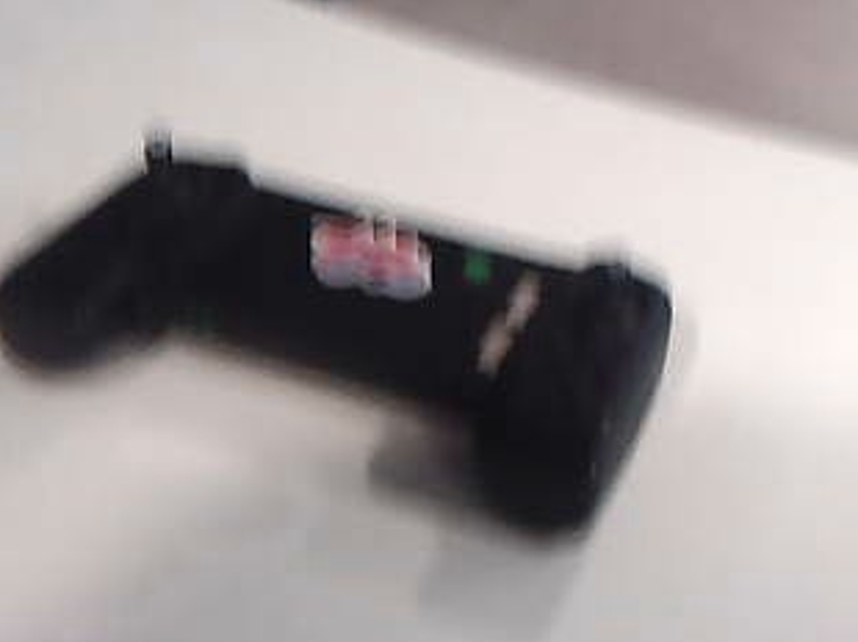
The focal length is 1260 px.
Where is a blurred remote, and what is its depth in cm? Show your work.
Location: (355, 325)
Edges: (57, 227), (643, 421)
Size in pixels = √((643 − 57)² + (421 − 227)²) = 617 px
Real size ≈ 21.5 cm
Depth = focal length × real size ÷ size in pixels = 1260 × 21.5 ÷ 617 = 43.9 cm
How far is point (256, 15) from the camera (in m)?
0.662
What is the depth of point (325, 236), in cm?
46.0
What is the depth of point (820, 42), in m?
2.298
